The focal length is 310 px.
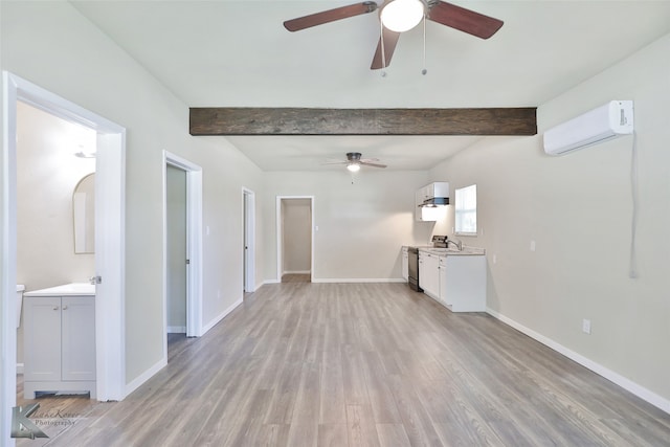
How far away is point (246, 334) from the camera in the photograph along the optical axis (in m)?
3.79

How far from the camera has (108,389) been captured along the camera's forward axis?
2.32 metres

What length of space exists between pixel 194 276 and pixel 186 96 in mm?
2048

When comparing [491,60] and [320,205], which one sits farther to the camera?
[320,205]

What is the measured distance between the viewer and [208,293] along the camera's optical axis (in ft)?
13.1

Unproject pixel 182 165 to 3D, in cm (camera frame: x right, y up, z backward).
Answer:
(-171, 65, -344)

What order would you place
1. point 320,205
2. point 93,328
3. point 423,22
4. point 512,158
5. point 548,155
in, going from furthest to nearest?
point 320,205 > point 512,158 > point 548,155 > point 93,328 > point 423,22

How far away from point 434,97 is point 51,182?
12.5 ft

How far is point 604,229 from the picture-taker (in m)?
2.72

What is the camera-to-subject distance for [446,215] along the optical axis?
6211mm

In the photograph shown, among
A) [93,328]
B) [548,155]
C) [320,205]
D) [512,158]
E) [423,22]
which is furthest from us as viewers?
[320,205]

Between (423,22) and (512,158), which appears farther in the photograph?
(512,158)

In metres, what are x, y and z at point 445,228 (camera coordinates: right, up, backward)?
(2.25, -0.11, -6.23)

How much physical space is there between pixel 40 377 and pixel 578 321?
4.71m

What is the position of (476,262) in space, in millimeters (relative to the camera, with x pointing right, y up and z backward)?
(2198, -600, -4746)

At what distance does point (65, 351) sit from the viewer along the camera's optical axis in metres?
2.38

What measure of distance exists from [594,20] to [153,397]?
4149mm

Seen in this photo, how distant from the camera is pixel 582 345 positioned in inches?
116

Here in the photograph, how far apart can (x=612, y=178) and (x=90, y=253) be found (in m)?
4.69

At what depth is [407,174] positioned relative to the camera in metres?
7.31

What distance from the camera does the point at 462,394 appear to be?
241cm

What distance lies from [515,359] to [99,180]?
4025mm
